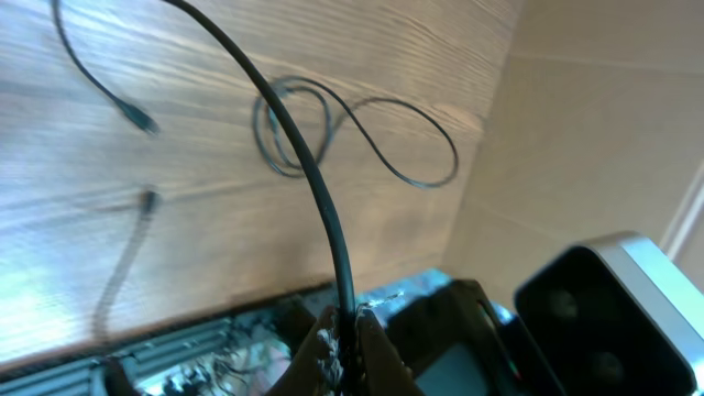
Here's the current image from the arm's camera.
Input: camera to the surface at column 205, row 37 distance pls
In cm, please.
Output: 38.7
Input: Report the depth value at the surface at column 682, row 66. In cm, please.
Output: 64.7
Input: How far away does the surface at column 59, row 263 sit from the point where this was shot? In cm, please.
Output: 36.7
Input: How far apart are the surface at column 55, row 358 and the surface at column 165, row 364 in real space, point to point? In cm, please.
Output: 12.3
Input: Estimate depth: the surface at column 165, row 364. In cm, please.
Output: 47.6
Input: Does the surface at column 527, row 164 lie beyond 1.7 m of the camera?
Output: No.
